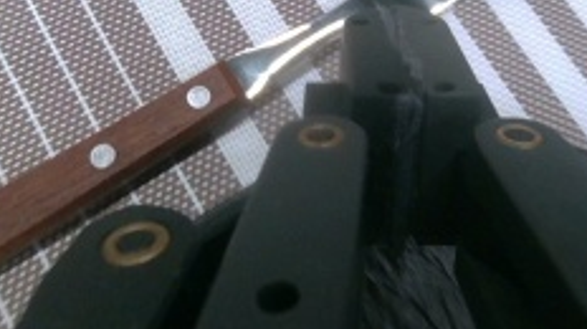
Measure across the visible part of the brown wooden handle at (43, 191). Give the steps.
Actual size ≈ 1.4 cm
Opposite edges: (32, 171), (62, 224)
Size in the image = √((62 − 32)² + (224 − 171)²) = 61 px
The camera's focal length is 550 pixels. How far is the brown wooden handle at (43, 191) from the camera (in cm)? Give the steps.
Distance from the camera = focal length × actual size / size in the image = 550 × 1.4 / 61 = 12.6 cm
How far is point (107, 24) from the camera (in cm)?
15.0
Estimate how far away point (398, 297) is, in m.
0.127
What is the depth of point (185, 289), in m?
0.061
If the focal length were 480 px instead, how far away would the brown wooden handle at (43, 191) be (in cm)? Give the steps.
Distance from the camera = focal length × actual size / size in the image = 480 × 1.4 / 61 = 11.0 cm
